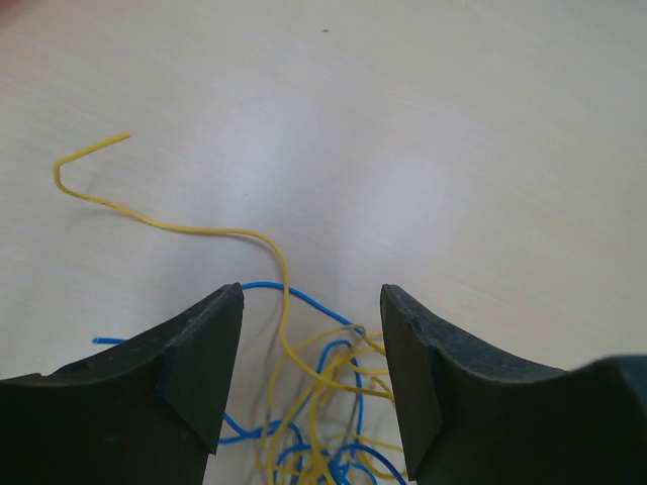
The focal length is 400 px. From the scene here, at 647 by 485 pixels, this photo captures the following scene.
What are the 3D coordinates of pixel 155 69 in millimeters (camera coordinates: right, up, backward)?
(-82, 86, -189)

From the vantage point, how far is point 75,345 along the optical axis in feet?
0.525

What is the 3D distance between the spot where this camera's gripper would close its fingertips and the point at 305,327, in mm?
42

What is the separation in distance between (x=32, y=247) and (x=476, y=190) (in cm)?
21.8

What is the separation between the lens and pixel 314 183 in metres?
0.199

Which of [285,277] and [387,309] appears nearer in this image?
[387,309]

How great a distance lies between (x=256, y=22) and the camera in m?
0.207

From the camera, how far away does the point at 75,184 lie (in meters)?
0.171

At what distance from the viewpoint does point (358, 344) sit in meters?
0.190

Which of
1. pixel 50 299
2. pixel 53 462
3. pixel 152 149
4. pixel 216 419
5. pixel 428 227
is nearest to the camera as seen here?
pixel 53 462

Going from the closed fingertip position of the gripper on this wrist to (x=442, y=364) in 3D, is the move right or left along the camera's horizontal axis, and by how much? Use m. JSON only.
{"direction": "right", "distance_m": 0.028}

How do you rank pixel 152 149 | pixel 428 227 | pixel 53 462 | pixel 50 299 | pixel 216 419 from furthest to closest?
pixel 428 227 > pixel 152 149 > pixel 50 299 > pixel 216 419 > pixel 53 462

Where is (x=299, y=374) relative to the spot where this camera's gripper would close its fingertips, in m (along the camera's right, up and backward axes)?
(-0.006, -0.042, -0.031)

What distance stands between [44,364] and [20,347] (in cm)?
1.1

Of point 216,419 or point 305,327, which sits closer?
point 216,419

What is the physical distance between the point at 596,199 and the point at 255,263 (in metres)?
0.215

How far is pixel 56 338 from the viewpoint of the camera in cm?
15.9

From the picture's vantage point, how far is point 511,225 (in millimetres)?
225

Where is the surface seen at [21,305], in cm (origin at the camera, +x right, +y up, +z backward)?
(-12.3, -2.3, -15.8)

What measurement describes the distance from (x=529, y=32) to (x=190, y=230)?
0.815 feet

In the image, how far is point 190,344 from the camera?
0.306 feet

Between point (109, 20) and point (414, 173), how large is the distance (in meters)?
0.169

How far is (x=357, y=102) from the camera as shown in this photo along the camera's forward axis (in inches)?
8.42

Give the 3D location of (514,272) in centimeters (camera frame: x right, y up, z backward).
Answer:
(10.5, -1.4, -22.0)

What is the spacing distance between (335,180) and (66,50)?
13.8 cm

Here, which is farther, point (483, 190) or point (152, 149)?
point (483, 190)

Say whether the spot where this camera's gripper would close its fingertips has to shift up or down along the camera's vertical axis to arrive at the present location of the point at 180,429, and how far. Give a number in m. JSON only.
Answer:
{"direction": "down", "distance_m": 0.024}
